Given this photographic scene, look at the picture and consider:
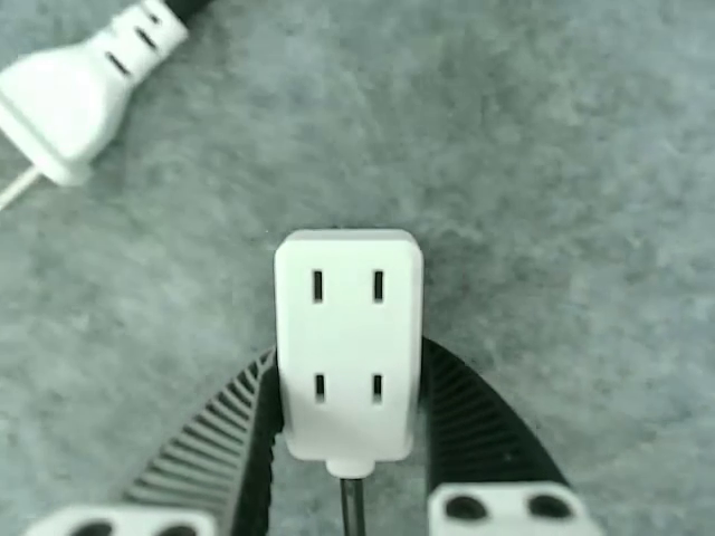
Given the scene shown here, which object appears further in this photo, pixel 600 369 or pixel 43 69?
pixel 600 369

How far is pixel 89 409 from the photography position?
0.404 ft

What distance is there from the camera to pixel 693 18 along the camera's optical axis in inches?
4.51

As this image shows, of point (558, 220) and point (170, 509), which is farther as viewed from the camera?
point (558, 220)

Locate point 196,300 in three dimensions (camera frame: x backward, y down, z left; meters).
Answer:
(-0.119, 0.008, 0.038)

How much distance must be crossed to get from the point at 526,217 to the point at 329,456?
0.072 m

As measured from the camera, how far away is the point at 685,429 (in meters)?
0.141

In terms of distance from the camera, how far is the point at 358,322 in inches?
3.90

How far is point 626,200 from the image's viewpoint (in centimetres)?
12.4

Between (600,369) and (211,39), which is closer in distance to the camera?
(211,39)

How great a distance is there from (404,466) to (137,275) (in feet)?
0.275

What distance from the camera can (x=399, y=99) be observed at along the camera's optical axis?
0.113 m

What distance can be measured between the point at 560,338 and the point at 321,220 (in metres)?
0.069

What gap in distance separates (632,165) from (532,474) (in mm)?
80

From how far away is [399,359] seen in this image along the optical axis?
0.101m

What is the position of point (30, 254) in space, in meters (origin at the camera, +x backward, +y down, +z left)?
(-0.113, -0.003, 0.073)

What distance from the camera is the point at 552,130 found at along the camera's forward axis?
118 millimetres
